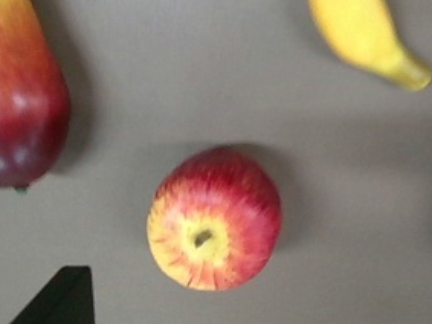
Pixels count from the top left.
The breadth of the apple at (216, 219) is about 7 centimeters.
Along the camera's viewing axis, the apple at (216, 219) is 30 centimeters out.
